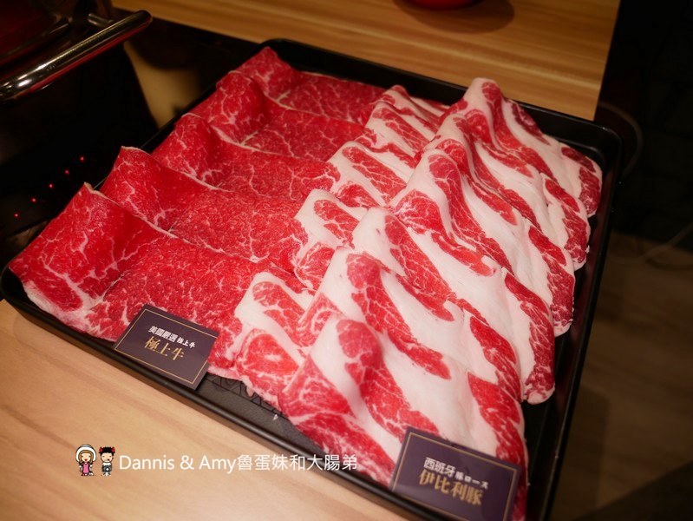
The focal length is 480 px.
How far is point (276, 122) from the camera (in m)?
0.445
